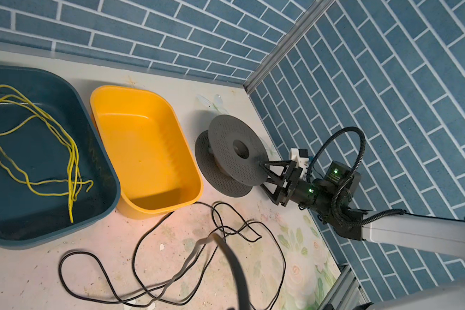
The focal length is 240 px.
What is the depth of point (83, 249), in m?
0.362
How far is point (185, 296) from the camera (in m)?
0.430
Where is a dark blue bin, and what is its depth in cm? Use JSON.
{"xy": [16, 219], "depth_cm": 32.5}
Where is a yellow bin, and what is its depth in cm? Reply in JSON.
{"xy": [136, 119], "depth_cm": 52.2}
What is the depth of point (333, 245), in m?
0.856
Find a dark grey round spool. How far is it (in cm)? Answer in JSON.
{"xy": [227, 186], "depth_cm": 61.7}
